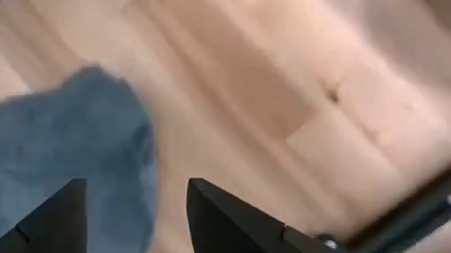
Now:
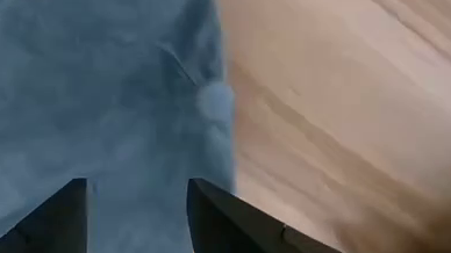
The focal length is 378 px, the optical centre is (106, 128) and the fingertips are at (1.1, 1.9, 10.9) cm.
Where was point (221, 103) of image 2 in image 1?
[151, 178]
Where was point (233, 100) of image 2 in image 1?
[158, 177]
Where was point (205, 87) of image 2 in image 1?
[145, 168]
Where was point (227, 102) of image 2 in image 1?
[154, 178]
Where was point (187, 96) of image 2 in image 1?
[134, 170]
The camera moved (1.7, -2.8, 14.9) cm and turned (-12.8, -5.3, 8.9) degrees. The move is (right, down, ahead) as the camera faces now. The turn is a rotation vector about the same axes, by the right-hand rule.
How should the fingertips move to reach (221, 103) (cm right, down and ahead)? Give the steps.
Same point in image 1: (151, 178)
Lens distortion: small
Corrected for the turn = (151, 178) rotated by (12.8, 5.3, -8.9) degrees = (188, 83)
Parallax in x = 188 - 221 = -33 px
Pixels from centre = 188 - 106 = 82 px
Depth = (focal length × move right - pixels from centre × move ahead) / parallax = (378 × 1.7 - 82 × 14.9) / (-33) = (642.6 - 1221.8) / (-33) = -579.2 / (-33) = 17.6 cm
Right of the camera = (x - centre x) × depth / focal length = (221 - 106) × 17.6 / 378 = 5.4 cm
Down from the camera = (y - centre y) × depth / focal length = (103 - 128) × 17.6 / 378 = -1.2 cm
From the fingertips = (right, down, depth) - fingertips = (5.4, -1.2, 17.6) - (1.1, 1.9, 10.9) = (4.3, -3.1, 6.7) cm
Between the fingers? no
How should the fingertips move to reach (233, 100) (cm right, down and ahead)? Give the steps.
Same point in image 1: (158, 177)
Lens distortion: small
Corrected for the turn = (158, 177) rotated by (12.8, 5.3, -8.9) degrees = (195, 81)
Parallax in x = 195 - 233 = -38 px
Pixels from centre = 195 - 106 = 89 px
Depth = (focal length × move right - pixels from centre × move ahead) / parallax = (378 × 1.7 - 89 × 14.9) / (-38) = (642.6 - 1326.1) / (-38) = -683.5 / (-38) = 18.0 cm
Right of the camera = (x - centre x) × depth / focal length = (233 - 106) × 18.0 / 378 = 6.0 cm
Down from the camera = (y - centre y) × depth / focal length = (100 - 128) × 18.0 / 378 = -1.3 cm
From the fingertips = (right, down, depth) - fingertips = (6.0, -1.3, 18.0) - (1.1, 1.9, 10.9) = (4.9, -3.2, 7.1) cm
Between the fingers? no
